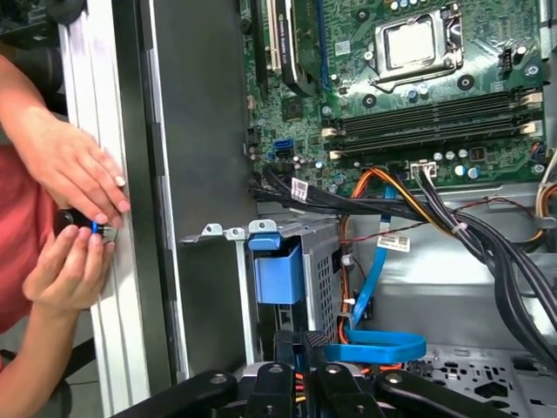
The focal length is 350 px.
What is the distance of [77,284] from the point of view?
1.385 feet

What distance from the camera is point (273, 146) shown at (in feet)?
1.117

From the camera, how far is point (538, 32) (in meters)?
0.251

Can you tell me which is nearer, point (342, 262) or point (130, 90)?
point (130, 90)

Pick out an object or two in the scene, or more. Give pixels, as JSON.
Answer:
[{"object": "looped blue data cable", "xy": [374, 344]}]

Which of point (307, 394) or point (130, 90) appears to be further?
point (130, 90)

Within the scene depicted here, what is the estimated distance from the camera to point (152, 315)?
21.1 cm

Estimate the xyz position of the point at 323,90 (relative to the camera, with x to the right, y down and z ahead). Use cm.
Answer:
(4.3, -11.4, 31.8)

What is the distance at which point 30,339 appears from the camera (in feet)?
1.628

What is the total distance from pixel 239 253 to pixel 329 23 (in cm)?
23.5

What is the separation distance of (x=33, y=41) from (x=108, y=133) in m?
1.713

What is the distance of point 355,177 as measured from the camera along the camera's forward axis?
0.310 metres

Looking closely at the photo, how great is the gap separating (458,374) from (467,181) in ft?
0.508

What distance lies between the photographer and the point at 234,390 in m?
0.107

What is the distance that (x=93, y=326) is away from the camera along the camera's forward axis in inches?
19.65

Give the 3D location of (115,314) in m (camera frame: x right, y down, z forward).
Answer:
(-0.225, 0.140, 0.477)

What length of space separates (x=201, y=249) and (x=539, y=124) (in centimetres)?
27.0
